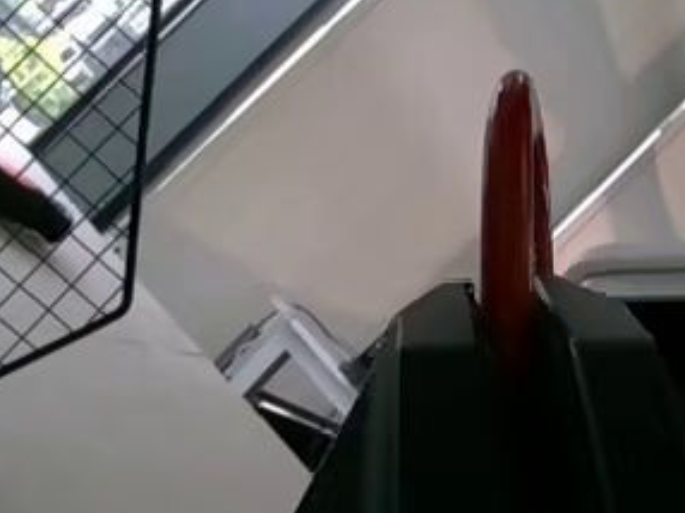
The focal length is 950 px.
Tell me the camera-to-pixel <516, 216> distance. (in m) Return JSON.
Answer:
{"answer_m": 0.088}
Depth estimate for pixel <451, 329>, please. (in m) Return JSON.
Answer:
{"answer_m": 0.081}
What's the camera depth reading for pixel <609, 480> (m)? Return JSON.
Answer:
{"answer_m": 0.064}
